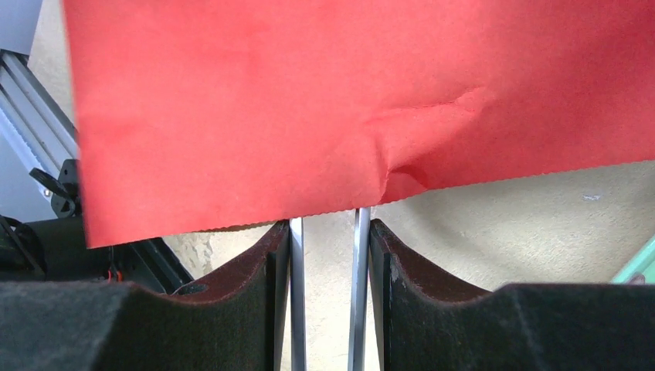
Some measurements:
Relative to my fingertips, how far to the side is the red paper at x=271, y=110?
20mm to the left

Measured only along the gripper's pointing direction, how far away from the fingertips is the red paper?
~11mm

